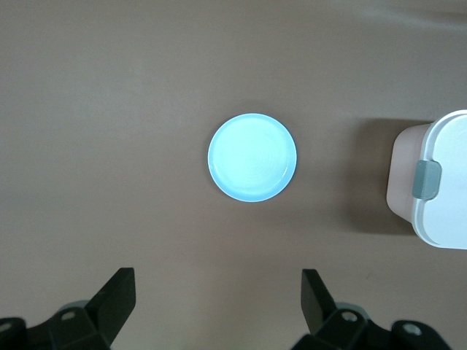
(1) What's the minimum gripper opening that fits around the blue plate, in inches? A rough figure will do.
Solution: 7
